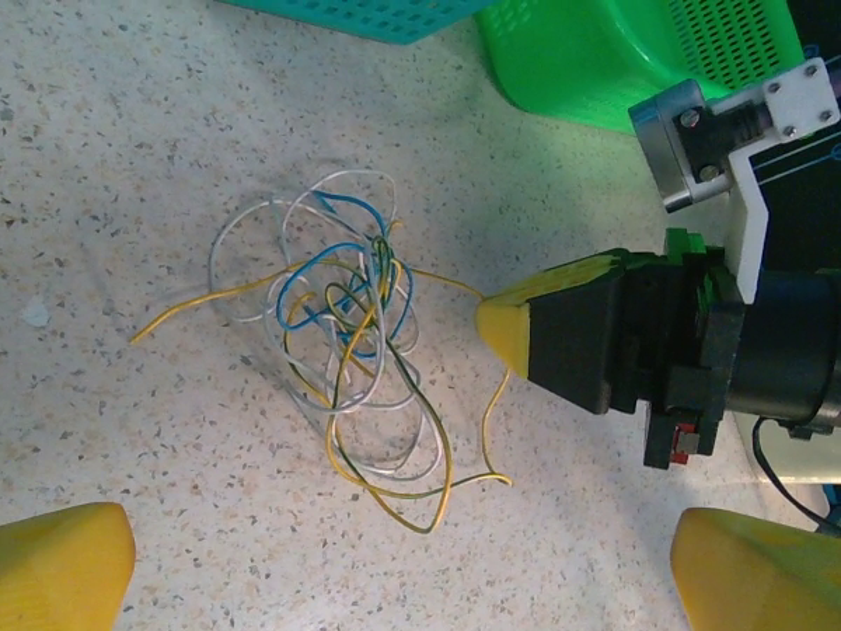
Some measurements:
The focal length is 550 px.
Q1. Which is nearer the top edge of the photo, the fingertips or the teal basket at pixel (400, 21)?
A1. The teal basket at pixel (400, 21)

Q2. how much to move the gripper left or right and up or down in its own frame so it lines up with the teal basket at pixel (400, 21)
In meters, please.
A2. Left 0.002 metres and up 0.090 metres

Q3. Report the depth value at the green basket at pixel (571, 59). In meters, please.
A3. 0.312 metres

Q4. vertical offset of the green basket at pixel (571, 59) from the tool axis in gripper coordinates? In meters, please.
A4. Up 0.073 metres

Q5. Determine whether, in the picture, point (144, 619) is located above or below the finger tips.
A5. Below

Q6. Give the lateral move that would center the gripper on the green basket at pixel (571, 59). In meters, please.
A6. Right 0.097 metres

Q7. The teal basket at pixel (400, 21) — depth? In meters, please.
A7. 0.278 metres

